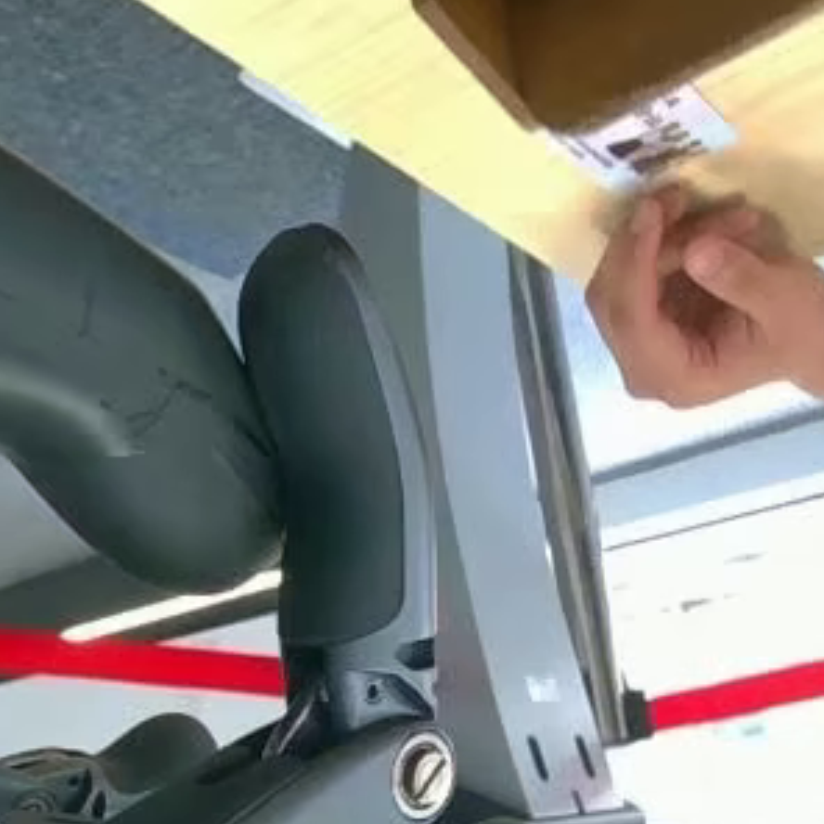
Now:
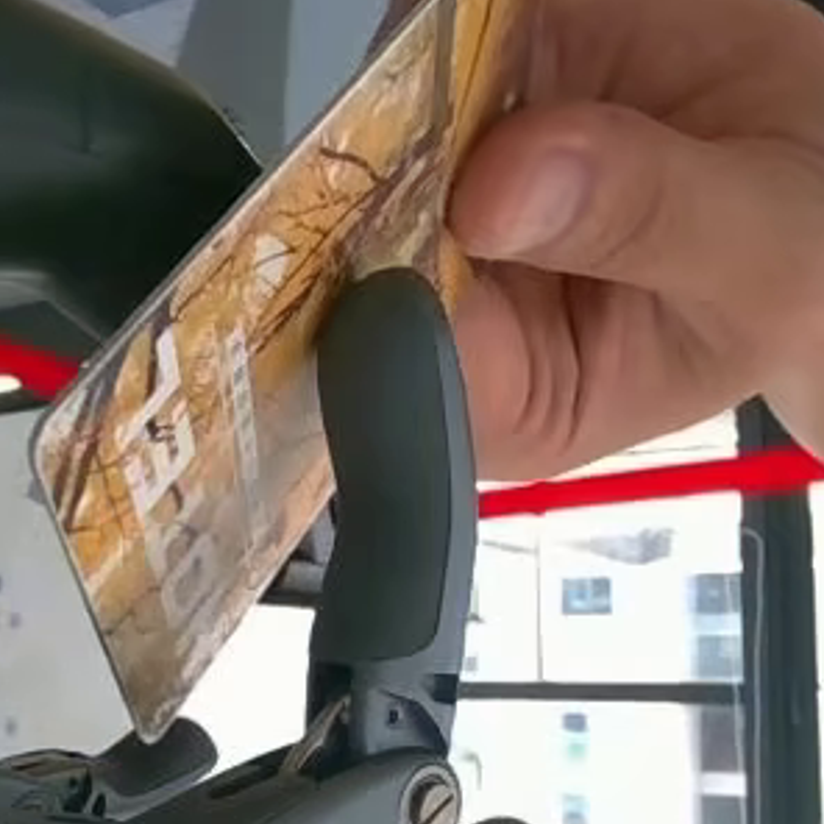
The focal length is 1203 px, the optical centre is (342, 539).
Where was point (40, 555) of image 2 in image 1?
hidden
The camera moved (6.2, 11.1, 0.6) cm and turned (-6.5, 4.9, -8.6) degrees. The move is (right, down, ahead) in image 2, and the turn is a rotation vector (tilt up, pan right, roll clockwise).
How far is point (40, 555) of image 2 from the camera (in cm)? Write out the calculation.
Match in image 1: hidden, so can't triangulate
Estimated depth: about 346.6 cm
